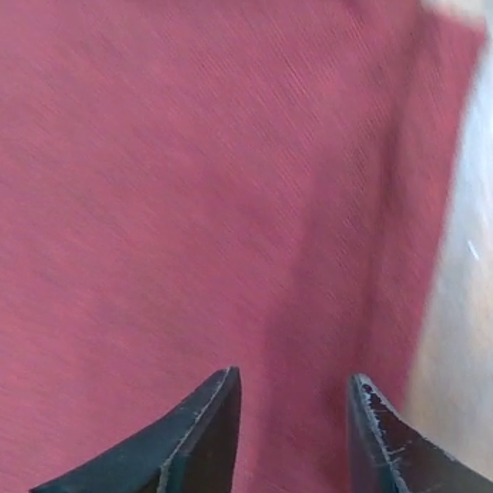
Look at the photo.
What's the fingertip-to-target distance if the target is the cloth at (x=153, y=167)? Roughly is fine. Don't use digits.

Nine centimetres.

